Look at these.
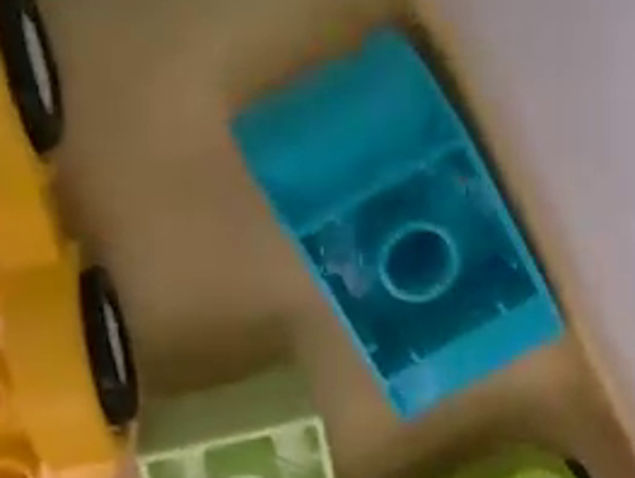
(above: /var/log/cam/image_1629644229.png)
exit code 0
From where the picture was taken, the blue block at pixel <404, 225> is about 15.4 centimeters away.
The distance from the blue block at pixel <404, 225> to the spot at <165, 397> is 5.8 centimeters.
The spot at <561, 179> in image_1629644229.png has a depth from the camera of 18.4 centimeters.
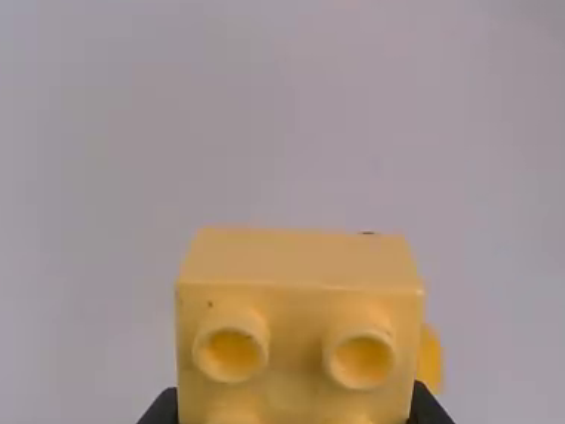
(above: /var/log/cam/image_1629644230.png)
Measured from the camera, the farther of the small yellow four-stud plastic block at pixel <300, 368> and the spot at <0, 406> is the spot at <0, 406>.
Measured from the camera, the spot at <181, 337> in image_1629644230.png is 7.9 centimeters away.
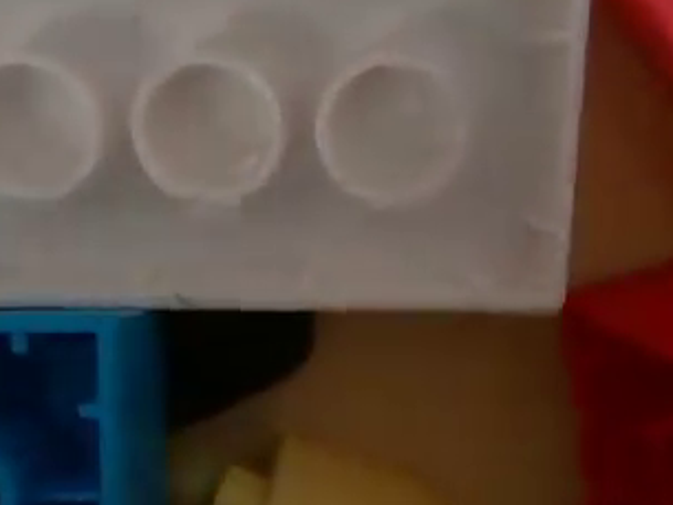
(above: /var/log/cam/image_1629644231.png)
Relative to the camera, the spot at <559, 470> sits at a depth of 9.7 centimeters.
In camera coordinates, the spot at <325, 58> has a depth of 7.3 centimeters.
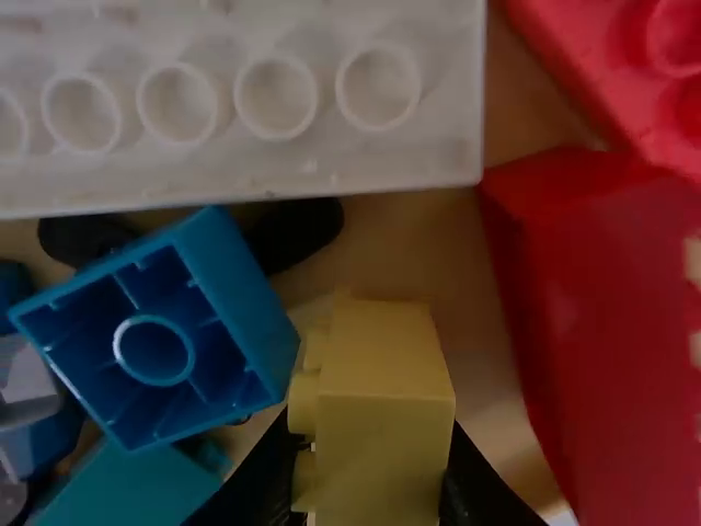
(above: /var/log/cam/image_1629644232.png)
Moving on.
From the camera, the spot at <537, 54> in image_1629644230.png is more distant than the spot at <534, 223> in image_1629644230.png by 6.2 centimeters.
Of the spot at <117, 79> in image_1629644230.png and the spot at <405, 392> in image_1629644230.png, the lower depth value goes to the spot at <405, 392> in image_1629644230.png.
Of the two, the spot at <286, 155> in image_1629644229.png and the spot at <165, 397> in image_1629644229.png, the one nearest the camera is the spot at <286, 155> in image_1629644229.png.
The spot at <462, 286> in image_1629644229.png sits 16.0 centimeters from the camera.
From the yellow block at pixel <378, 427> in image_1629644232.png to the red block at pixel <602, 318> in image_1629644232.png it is 3.6 centimeters.
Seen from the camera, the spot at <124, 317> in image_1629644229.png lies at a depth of 17.1 centimeters.
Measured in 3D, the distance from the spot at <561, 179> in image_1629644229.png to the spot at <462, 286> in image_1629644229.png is 3.8 centimeters.
